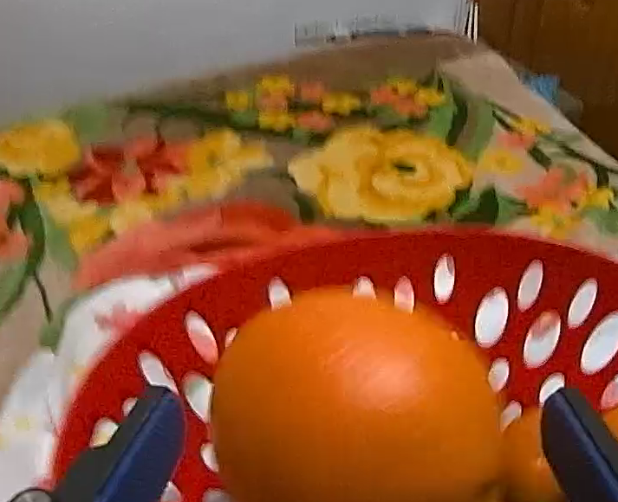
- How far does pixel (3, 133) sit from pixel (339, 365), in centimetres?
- 120.5 centimetres
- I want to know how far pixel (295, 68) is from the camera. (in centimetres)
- 124.0 centimetres
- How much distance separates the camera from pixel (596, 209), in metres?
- 0.834 metres
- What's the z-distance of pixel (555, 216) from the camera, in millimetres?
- 822 millimetres
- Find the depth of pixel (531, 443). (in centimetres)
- 19.4 centimetres
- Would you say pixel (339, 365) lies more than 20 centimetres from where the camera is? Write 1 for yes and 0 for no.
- 0
